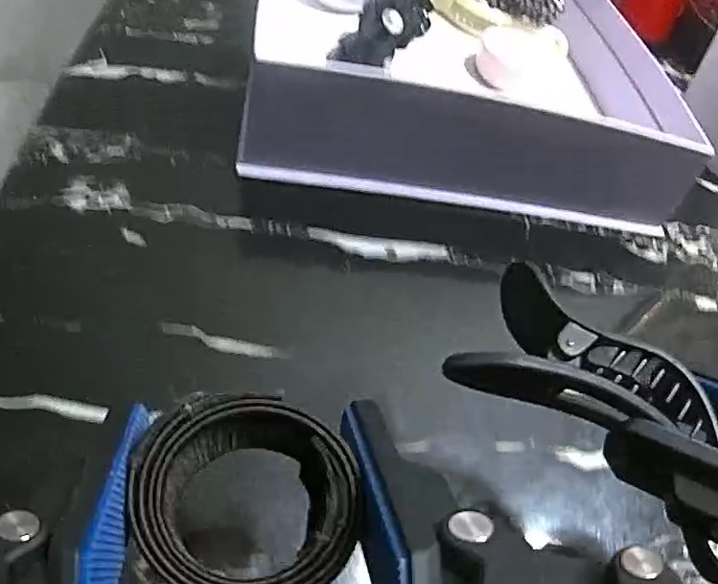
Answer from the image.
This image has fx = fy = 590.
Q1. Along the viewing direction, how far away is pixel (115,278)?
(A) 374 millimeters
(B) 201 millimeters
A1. (B) 201 millimeters

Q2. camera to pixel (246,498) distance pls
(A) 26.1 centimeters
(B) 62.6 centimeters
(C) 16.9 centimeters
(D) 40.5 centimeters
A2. (C) 16.9 centimeters

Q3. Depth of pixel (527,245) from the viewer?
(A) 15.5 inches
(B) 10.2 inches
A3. (B) 10.2 inches

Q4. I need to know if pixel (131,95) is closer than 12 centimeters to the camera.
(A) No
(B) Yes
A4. (A) No

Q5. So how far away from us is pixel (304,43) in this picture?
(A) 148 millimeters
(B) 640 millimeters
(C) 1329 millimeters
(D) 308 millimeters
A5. (D) 308 millimeters

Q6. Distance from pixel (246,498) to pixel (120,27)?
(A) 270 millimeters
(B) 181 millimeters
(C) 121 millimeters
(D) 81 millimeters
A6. (A) 270 millimeters

